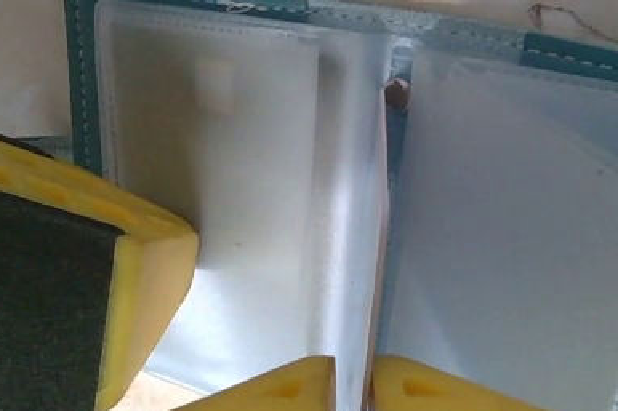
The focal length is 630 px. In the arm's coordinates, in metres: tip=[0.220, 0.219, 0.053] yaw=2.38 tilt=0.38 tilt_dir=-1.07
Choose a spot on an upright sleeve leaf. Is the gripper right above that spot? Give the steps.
Upright sleeve leaf: pixel (373, 221)
Spot straight below the gripper: (418, 267)
Gap right in the image ≈ -0.010 m
Gap up in the image ≈ 0.007 m
Image right, in the arm's axes = (cos(yaw), sin(yaw)) = (cos(2.38), sin(2.38)) = (-0.724, 0.690)
Image up, in the arm's axes = (-sin(yaw), cos(yaw)) = (-0.690, -0.724)
Move = gap right · image right + gap up · image up = -0.010 · (-0.724, 0.690) + 0.007 · (-0.690, -0.724) = (0.002, -0.012) m
Target = tip + move = (0.220, 0.219) + (0.002, -0.012) = (0.222, 0.207) m
Distance to move = √(0.002² + (-0.012)²) = 0.012 m
Lined up (within 0.02 m)? 0.012 < 0.02, so yes
